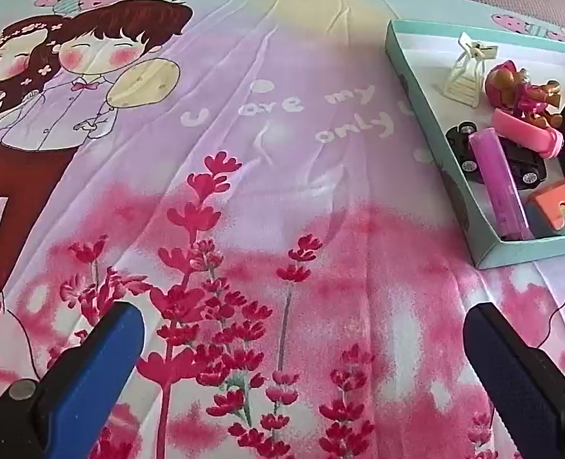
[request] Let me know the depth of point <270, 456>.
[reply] roughly 151mm
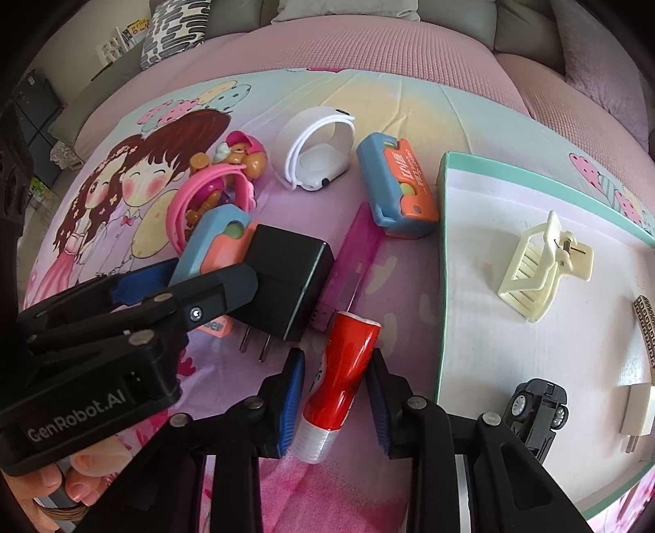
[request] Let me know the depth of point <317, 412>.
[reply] roughly 99mm
